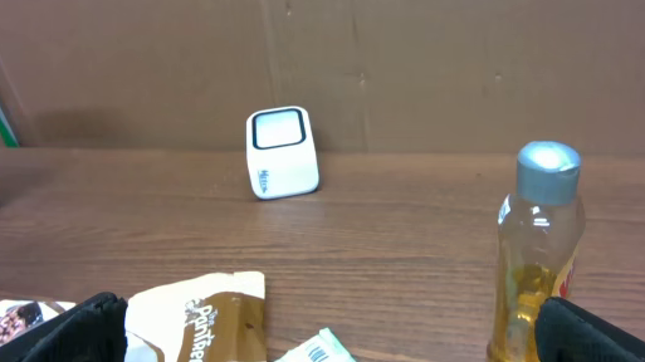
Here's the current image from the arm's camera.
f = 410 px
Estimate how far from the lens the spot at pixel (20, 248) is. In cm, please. around 52.3 cm
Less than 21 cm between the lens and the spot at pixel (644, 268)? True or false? false
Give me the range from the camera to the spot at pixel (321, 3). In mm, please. around 569 mm
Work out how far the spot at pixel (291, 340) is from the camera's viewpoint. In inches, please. around 13.1 in
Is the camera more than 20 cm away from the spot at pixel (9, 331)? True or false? true
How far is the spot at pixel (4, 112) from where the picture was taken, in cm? around 91.5 cm
